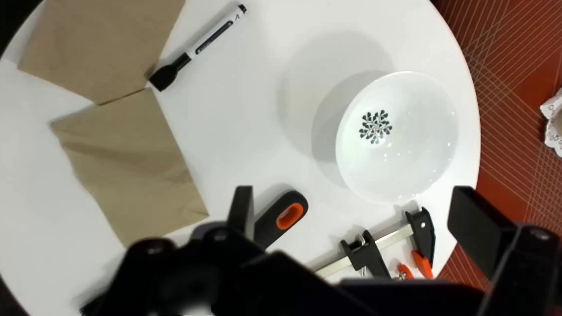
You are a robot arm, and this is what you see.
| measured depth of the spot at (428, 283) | 10 cm |
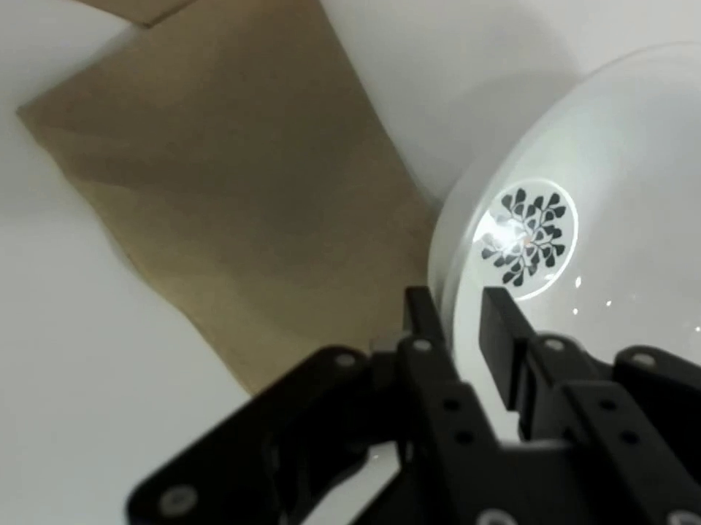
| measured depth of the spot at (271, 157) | 19 cm |
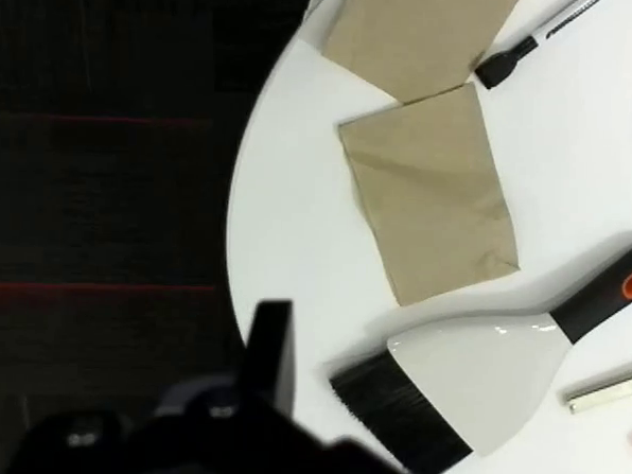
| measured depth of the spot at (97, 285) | 145 cm |
